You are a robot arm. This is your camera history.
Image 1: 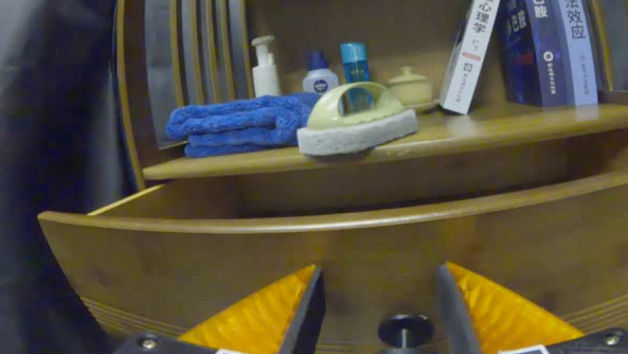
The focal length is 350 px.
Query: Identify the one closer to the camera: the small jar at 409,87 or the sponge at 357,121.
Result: the sponge
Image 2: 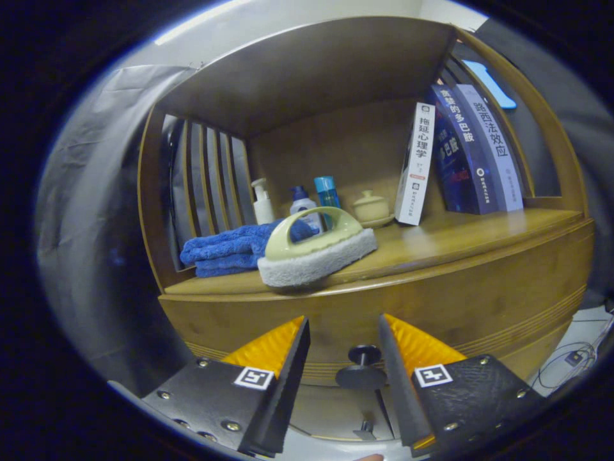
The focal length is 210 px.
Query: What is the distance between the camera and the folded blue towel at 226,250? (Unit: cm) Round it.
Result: 25 cm
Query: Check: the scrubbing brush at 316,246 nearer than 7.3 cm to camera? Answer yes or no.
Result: no
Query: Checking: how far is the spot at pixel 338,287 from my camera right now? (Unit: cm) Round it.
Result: 15 cm
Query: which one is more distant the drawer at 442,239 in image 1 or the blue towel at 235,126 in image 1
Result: the blue towel
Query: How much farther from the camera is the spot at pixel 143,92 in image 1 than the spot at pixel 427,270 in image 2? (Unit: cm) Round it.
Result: 23 cm
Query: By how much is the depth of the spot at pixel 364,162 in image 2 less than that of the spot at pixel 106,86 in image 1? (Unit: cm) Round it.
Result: 22 cm
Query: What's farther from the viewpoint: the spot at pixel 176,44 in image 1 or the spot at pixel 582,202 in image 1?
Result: the spot at pixel 176,44 in image 1
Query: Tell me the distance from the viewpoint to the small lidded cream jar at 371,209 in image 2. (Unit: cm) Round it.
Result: 37 cm
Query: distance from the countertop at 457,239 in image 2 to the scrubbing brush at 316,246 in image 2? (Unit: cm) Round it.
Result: 13 cm
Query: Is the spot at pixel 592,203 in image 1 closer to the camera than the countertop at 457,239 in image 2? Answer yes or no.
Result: yes
